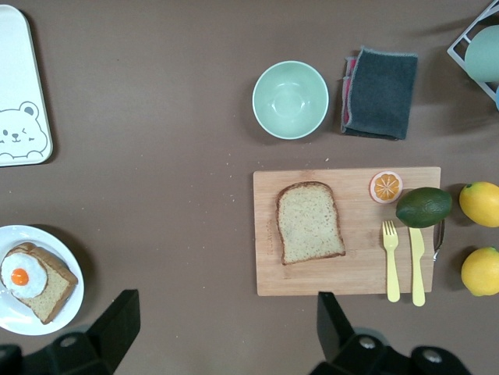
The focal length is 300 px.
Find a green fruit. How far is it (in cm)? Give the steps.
Location: (425, 206)
Edge pixels: (424, 187), (424, 226)
Span in pixels = 226 - 187 = 39 px
Real span ≈ 6.3 cm
Depth = focal length × real span / span in pixels = 300 × 6.3 / 39 = 48.5 cm
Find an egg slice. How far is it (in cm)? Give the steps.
Location: (23, 273)
Edge pixels: (5, 257), (40, 292)
Span in pixels = √((40 - 5)² + (292 - 257)²) = 49 px
Real span ≈ 9.3 cm
Depth = focal length × real span / span in pixels = 300 × 9.3 / 49 = 56.9 cm
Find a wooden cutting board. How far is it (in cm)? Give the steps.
Location: (357, 273)
Edge pixels: (346, 168), (349, 293)
Span in pixels = √((349 - 346)² + (293 - 168)²) = 125 px
Real span ≈ 23.7 cm
Depth = focal length × real span / span in pixels = 300 × 23.7 / 125 = 56.9 cm
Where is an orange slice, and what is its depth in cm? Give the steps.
Location: (385, 187)
Edge pixels: (369, 187), (401, 187)
Span in pixels = 401 - 369 = 32 px
Real span ≈ 5.5 cm
Depth = focal length × real span / span in pixels = 300 × 5.5 / 32 = 51.6 cm
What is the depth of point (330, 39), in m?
0.507
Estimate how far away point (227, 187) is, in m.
0.556
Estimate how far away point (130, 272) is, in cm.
59.3
